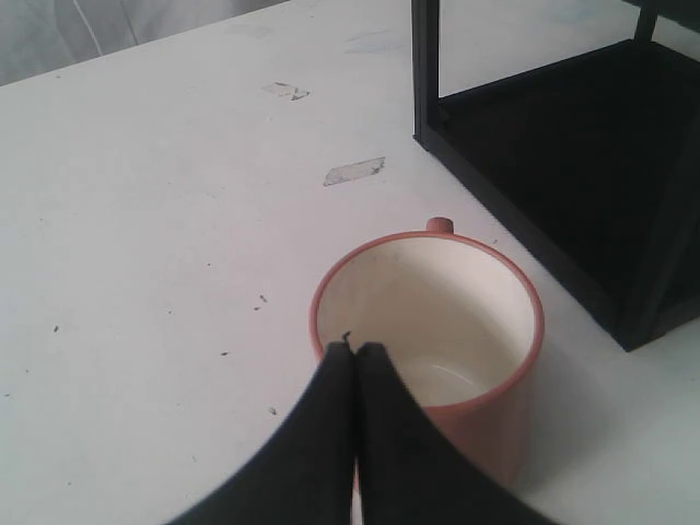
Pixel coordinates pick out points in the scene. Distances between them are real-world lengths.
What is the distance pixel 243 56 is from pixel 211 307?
0.383 m

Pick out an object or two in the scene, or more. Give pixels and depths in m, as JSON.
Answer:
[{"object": "rack corner post", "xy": [426, 65], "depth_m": 0.384}, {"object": "mug", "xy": [481, 327], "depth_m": 0.228}]

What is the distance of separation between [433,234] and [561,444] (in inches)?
4.32

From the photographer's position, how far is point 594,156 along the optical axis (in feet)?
1.217

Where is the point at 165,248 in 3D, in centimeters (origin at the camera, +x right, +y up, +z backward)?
(-12.5, -0.7, -36.9)

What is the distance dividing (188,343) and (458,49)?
0.429 m

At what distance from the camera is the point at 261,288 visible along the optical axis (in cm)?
32.8

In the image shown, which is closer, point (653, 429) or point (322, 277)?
point (653, 429)

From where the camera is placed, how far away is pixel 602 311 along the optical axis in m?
0.276

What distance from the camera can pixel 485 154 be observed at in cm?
37.9

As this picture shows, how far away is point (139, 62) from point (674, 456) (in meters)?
0.629

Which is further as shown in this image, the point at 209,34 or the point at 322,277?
the point at 209,34

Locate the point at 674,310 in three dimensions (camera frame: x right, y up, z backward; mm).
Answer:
(155, -34, -259)

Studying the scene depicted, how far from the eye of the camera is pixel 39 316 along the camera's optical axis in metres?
0.333

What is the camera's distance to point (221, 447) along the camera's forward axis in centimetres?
25.3

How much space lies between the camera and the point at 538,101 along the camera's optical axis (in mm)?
424

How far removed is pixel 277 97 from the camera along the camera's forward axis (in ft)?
1.722

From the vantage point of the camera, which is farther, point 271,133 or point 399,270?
point 271,133
